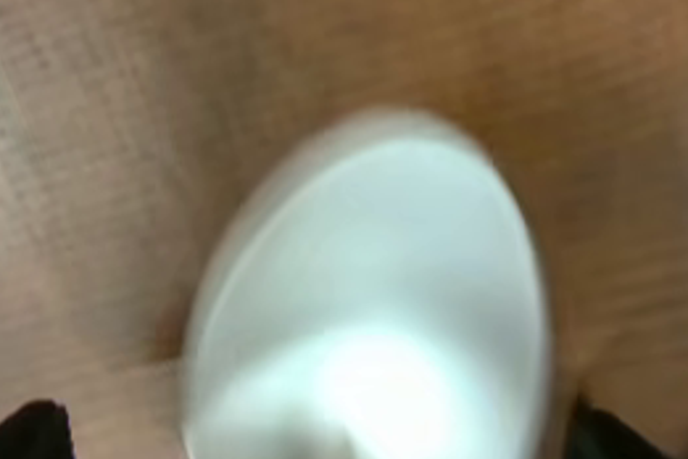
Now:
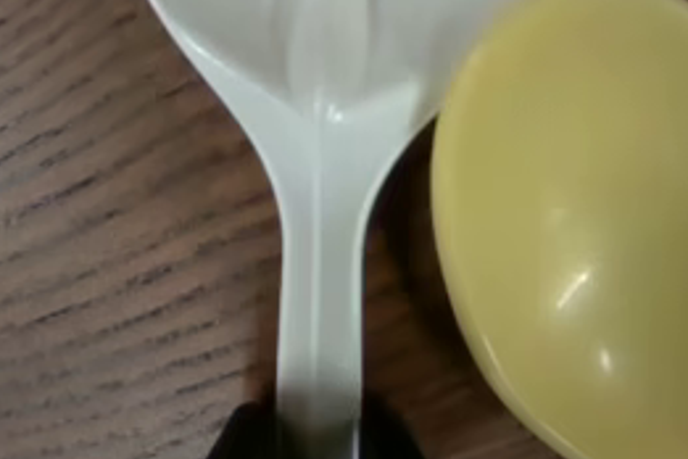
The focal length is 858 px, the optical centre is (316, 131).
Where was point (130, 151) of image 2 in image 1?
out of view
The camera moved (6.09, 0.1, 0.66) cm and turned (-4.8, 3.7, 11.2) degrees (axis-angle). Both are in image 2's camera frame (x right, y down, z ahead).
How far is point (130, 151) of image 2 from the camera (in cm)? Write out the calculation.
Same point in image 1: out of view, so can't triangulate
Depth ~ 8.7 cm
